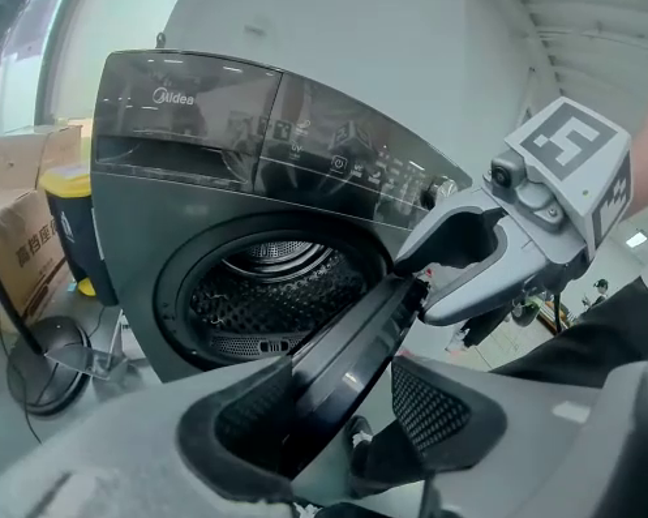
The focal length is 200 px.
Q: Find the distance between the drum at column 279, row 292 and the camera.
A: ~47.1 centimetres
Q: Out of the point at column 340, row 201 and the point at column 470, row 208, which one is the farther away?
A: The point at column 340, row 201
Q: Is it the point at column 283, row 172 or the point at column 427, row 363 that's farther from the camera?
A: The point at column 283, row 172
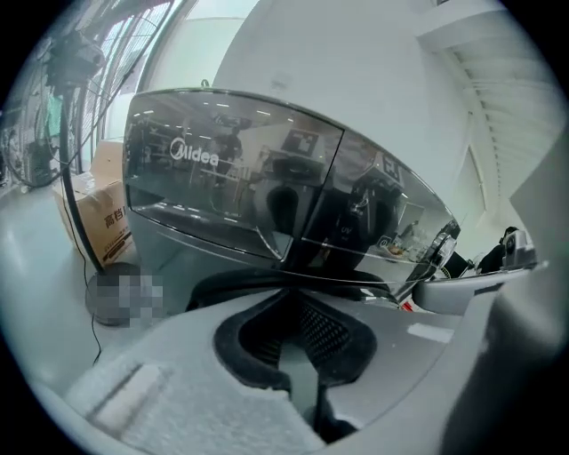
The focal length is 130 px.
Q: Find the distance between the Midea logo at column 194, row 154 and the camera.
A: ~8.0 centimetres
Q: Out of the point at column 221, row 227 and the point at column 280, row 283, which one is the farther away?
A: The point at column 280, row 283
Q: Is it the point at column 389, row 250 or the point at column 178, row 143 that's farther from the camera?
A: The point at column 389, row 250
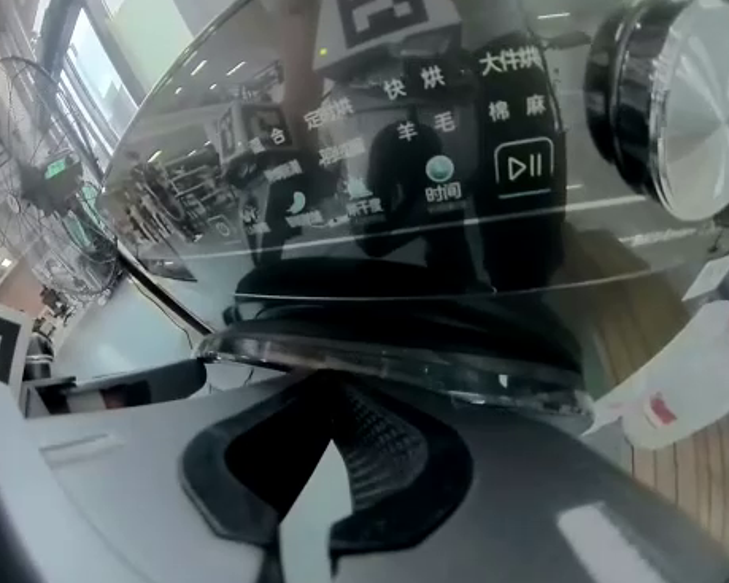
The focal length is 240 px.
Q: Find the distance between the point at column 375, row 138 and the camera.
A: ~6.2 centimetres
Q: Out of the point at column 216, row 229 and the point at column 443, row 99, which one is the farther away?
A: The point at column 216, row 229
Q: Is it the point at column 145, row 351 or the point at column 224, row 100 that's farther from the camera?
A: The point at column 145, row 351
